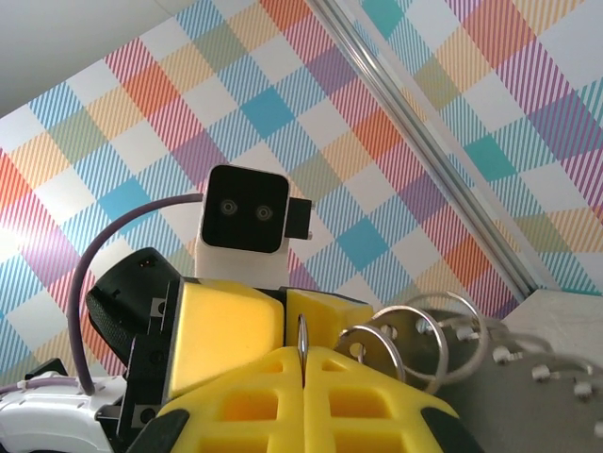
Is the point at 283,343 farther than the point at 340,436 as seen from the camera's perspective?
Yes

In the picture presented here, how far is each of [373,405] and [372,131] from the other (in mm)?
809

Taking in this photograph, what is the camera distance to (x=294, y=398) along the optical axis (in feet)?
0.219

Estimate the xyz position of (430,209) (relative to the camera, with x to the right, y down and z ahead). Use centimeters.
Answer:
(29.8, -4.0, 82.9)

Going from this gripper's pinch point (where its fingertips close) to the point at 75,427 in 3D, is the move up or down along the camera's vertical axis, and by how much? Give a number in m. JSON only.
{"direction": "down", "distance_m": 0.124}

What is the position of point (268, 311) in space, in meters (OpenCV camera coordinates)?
(-0.007, 0.022, 0.097)

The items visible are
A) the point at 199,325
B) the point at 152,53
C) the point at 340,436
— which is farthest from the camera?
the point at 152,53

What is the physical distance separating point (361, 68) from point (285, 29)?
0.190m

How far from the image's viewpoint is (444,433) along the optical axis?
0.056 meters

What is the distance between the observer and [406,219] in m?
0.820

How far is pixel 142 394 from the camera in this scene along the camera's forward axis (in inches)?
6.15

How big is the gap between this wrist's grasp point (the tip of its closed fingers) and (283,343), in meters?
0.011

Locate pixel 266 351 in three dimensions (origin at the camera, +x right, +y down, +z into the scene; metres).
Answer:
(-0.008, 0.032, 0.094)

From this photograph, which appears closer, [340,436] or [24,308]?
[340,436]

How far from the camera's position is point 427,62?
2.262ft

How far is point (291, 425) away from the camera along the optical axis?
0.060 meters

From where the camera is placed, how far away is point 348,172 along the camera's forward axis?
812 millimetres

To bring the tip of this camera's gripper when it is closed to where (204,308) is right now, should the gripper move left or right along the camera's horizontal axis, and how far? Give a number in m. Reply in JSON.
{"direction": "left", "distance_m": 0.027}

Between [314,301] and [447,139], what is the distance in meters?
0.744

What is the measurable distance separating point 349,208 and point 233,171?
0.636 m

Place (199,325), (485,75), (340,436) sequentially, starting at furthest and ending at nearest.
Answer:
(485,75)
(199,325)
(340,436)

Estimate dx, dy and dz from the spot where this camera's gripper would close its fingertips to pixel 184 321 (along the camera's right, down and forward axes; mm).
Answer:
(-33, -9, 11)

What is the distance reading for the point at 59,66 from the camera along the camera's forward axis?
799mm

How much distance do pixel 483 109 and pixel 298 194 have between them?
38.3 cm

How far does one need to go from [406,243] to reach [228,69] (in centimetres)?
54.2

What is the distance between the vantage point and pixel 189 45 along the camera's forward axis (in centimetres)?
78.9

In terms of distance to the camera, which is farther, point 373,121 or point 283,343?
point 373,121
